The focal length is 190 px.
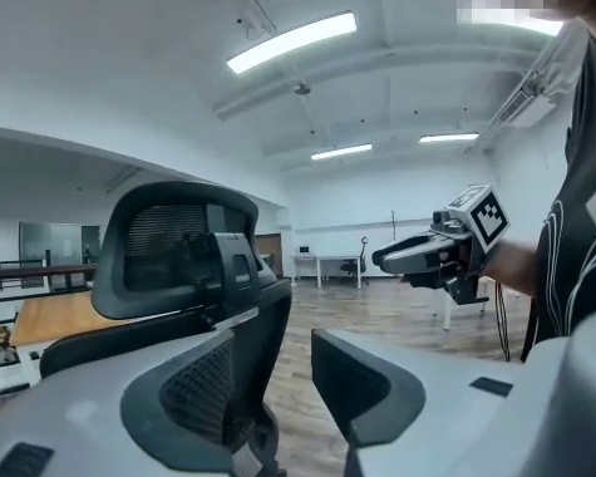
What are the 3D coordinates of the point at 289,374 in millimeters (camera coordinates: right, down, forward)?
(-48, 1196, 1453)

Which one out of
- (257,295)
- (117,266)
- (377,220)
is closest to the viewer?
(117,266)

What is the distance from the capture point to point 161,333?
18.2 cm

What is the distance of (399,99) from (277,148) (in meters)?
2.853

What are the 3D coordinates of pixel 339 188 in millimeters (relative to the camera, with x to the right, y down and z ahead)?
(1149, -1355, 5112)

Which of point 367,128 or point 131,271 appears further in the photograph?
point 367,128

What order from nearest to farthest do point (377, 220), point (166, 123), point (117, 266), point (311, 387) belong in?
point (117, 266)
point (311, 387)
point (166, 123)
point (377, 220)

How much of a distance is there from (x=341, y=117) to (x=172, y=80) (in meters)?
3.130

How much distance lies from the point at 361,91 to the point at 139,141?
11.455 feet

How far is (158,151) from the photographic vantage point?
1.929m

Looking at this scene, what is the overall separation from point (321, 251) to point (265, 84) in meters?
4.131

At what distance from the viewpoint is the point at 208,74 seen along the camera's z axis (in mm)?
2125

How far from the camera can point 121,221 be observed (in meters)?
0.192

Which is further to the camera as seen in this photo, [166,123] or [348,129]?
[348,129]

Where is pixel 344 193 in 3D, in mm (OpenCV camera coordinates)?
(1273, -1206, 5073)

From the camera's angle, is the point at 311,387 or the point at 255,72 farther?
the point at 255,72

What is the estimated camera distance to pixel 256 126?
11.554 ft

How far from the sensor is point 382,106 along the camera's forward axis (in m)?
3.110

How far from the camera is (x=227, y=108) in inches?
108.25

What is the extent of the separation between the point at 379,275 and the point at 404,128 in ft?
11.641

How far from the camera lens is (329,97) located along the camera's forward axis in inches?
114.21

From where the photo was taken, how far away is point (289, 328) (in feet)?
7.840

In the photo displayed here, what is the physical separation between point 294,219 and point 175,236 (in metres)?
5.319
